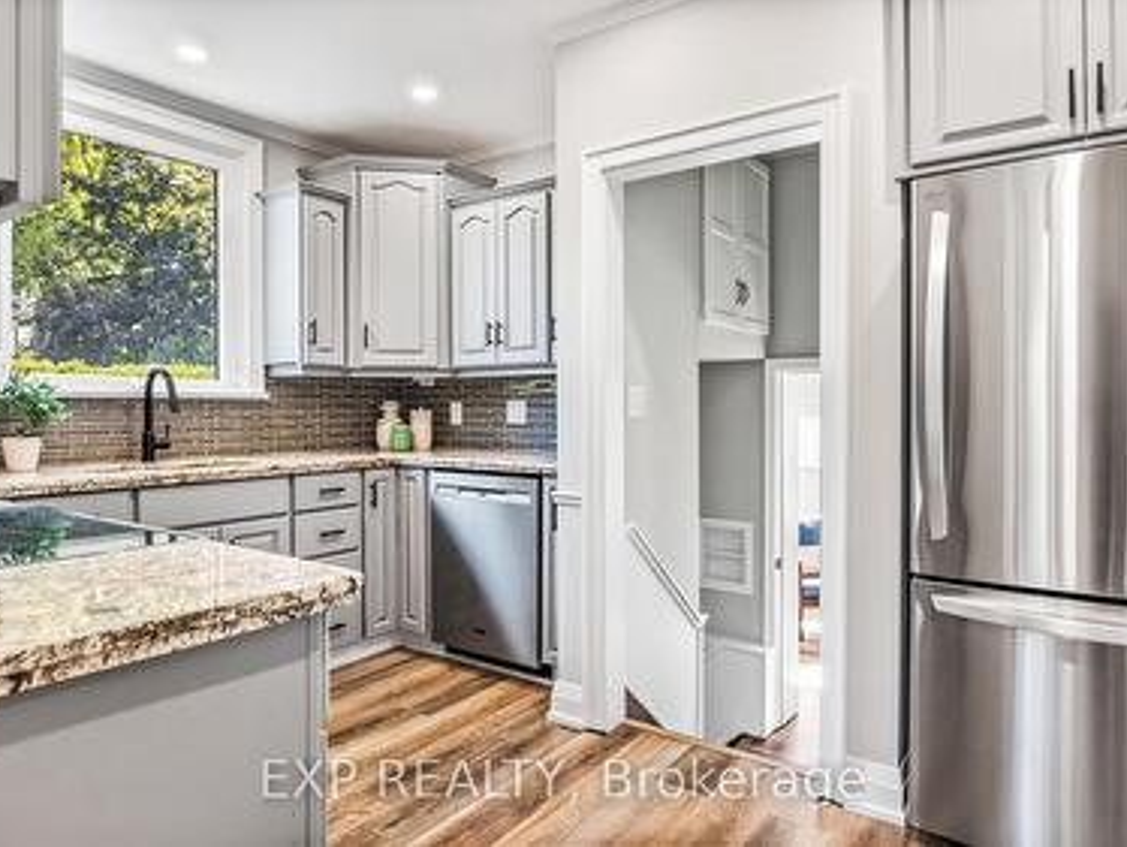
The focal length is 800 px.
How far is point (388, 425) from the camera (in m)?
4.31
